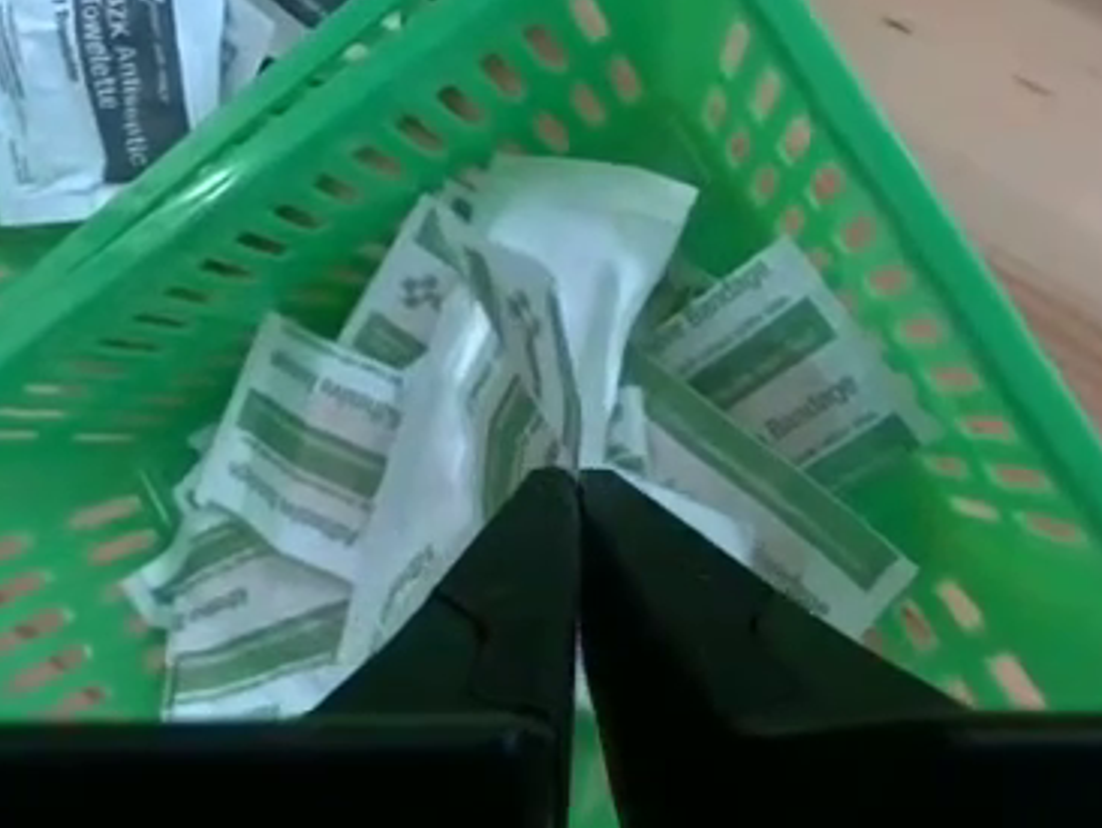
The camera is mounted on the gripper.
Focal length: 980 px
Would rotating the camera to the left push the green-and-white strip packet near (763, 341) further from the centre of view?
yes
Rotating the image by a half turn, which half holds the green-and-white strip packet near (763, 341), right or left?
left
